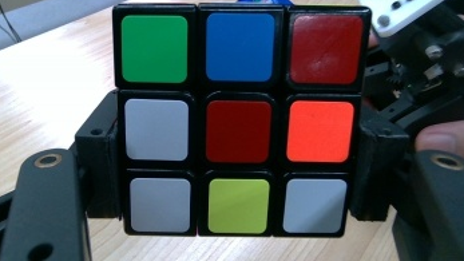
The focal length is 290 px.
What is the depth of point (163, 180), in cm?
8.1
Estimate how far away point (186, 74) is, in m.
0.076
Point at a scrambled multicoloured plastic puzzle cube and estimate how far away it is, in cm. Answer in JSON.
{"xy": [240, 72], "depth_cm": 7.5}
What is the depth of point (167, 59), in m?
0.075
